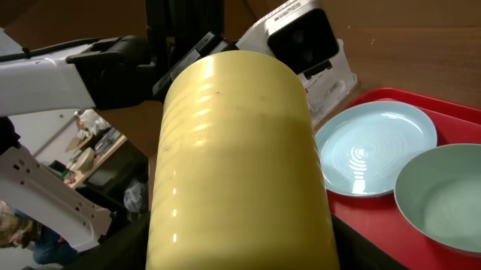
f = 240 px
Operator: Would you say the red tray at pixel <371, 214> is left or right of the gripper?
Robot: right
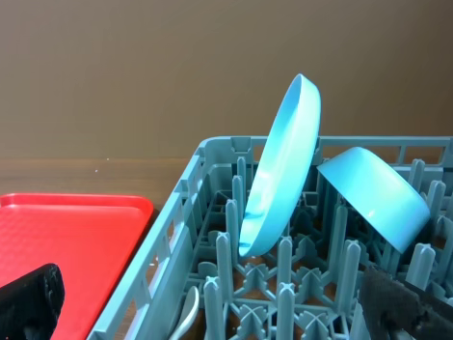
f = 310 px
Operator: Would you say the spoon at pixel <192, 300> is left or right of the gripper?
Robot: left
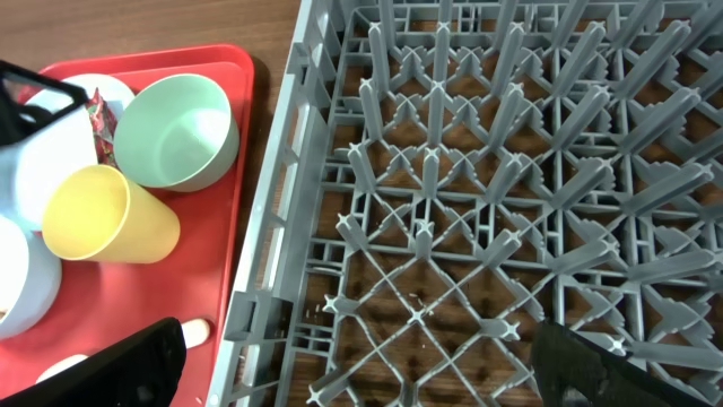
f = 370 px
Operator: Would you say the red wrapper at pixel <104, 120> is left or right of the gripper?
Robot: left
